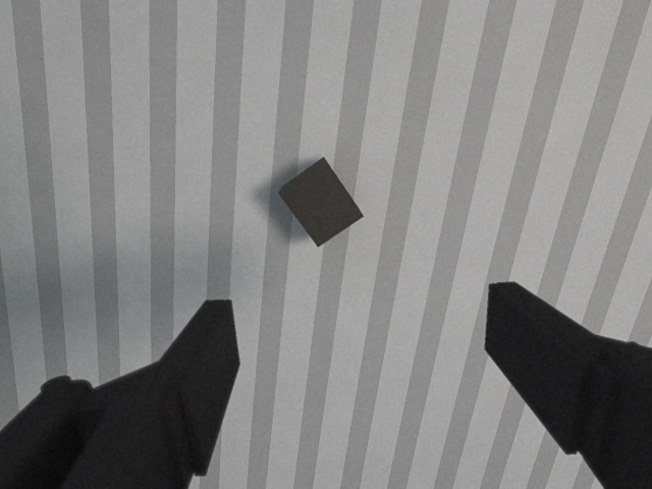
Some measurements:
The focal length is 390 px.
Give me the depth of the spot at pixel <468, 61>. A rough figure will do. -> 8 in
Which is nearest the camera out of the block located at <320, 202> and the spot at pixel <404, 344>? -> The block located at <320, 202>
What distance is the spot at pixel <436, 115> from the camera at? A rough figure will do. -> 8 in
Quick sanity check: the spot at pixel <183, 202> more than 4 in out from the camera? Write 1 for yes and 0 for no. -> 1
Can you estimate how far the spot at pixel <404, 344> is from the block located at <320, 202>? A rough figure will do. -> 4 in
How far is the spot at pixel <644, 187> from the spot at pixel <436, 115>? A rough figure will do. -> 5 in
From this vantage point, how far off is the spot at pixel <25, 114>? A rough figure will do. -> 8 in
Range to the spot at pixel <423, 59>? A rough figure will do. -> 8 in
